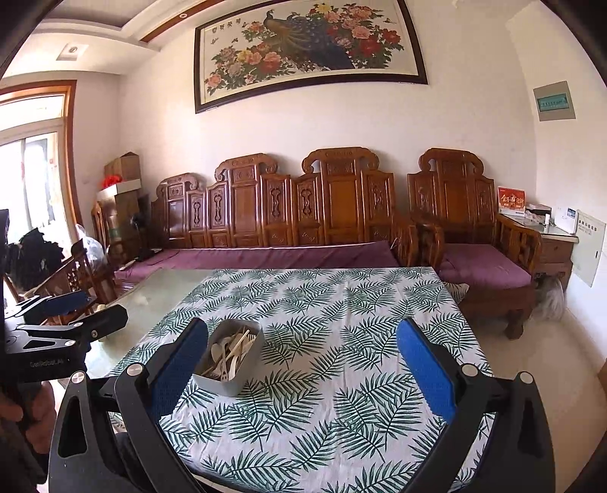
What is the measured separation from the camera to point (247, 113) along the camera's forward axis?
1499 mm

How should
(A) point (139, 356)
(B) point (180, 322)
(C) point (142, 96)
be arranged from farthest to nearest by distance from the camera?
(C) point (142, 96) > (B) point (180, 322) > (A) point (139, 356)

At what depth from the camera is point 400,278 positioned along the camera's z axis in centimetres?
81.1

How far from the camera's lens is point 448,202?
4.354 feet

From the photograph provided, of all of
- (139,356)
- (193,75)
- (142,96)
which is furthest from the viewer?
(142,96)

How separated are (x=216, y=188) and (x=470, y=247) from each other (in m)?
1.89

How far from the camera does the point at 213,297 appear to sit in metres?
0.81

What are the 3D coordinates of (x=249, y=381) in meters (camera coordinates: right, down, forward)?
(-0.117, 0.276, 0.453)

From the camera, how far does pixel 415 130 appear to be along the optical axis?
1298 mm

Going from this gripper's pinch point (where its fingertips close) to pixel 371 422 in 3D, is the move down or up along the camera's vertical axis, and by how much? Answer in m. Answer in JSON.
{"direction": "down", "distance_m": 0.264}

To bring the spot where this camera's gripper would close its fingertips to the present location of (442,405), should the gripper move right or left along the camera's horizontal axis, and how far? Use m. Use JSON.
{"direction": "right", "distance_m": 0.052}

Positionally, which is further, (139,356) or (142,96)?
(142,96)

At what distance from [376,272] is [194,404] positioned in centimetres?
75.7

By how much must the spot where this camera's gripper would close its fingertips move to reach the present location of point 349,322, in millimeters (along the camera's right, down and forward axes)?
(131, 147, 492)

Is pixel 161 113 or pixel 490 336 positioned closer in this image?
pixel 490 336

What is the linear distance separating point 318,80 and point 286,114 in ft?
1.13

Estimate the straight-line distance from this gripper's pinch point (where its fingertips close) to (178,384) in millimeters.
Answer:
76

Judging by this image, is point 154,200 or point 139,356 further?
point 154,200

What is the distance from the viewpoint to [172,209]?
184.2cm

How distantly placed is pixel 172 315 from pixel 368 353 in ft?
2.13

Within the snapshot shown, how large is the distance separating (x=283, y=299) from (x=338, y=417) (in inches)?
18.37

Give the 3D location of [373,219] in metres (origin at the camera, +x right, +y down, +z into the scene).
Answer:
(0.471, -0.238, 1.477)

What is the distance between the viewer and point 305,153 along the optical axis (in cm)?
153.1

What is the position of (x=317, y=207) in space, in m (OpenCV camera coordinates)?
(0.102, -0.328, 1.552)

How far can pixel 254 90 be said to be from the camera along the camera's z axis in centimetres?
140.5

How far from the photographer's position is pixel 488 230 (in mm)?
1259

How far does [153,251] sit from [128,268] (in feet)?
1.16
